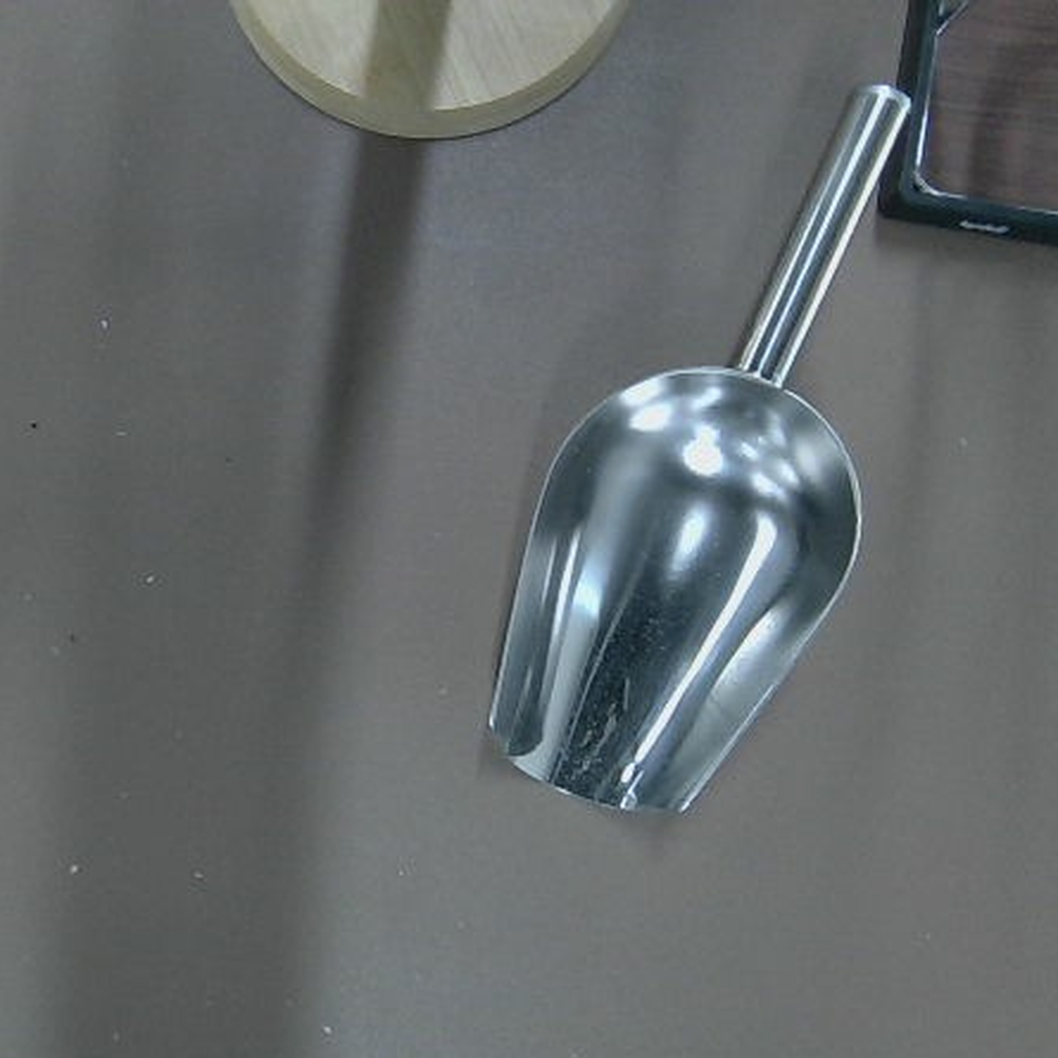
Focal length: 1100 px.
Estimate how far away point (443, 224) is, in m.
0.390
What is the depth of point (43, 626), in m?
0.386
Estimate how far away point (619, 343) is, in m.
0.387
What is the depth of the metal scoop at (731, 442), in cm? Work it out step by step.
Real size ~ 8.4 cm
Endpoints: (638, 383), (862, 527)
Apparent size = sqrt((862 - 638)**2 + (527 - 383)**2) = 266 px
Depth = focal length * real size / apparent size = 1100 * 8.4 / 266 = 34.7 cm
